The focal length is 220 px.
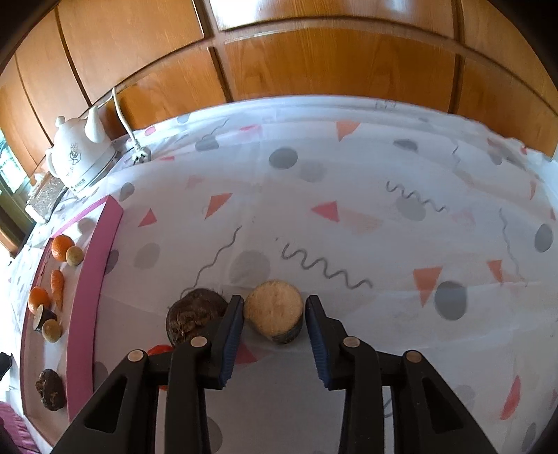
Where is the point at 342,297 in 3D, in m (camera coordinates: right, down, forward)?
(0.044, 0.034, 0.130)

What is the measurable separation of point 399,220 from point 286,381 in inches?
5.74

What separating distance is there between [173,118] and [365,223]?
15.21 inches

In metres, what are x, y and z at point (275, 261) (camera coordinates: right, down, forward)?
(0.001, 0.013, 0.154)

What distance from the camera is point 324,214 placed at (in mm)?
170

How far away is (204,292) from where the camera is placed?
126mm

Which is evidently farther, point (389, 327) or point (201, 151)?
point (201, 151)

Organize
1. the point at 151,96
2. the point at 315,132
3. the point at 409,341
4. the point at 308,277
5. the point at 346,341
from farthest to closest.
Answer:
the point at 151,96 → the point at 315,132 → the point at 308,277 → the point at 409,341 → the point at 346,341

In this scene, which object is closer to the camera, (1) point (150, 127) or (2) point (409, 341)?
(2) point (409, 341)

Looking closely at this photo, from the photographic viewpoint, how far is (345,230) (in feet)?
0.520

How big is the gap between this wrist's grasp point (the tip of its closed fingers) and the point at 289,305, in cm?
2.1

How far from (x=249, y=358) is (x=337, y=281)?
0.246 feet

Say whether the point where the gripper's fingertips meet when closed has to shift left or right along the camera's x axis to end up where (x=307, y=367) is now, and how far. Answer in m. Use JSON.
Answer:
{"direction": "right", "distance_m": 0.018}

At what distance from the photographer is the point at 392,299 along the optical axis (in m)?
0.121

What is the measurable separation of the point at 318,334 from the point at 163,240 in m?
0.165

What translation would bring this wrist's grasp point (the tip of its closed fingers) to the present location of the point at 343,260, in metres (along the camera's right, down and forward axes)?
(0.047, -0.025, 0.016)

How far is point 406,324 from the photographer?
10.9cm

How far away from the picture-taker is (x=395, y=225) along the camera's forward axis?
15.3 centimetres

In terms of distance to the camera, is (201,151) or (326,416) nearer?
(326,416)

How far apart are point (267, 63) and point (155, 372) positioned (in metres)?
0.374

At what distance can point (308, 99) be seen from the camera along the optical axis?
0.270 metres

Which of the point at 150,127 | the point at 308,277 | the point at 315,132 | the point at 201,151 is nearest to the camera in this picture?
the point at 308,277

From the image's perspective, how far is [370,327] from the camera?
0.114m

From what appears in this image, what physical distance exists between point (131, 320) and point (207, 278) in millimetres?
78

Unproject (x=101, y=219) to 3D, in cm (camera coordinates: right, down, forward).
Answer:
(-19.0, -2.6, 17.9)

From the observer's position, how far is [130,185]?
0.808 feet

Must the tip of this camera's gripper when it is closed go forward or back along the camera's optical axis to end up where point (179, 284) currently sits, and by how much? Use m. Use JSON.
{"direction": "forward", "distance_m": 0.025}
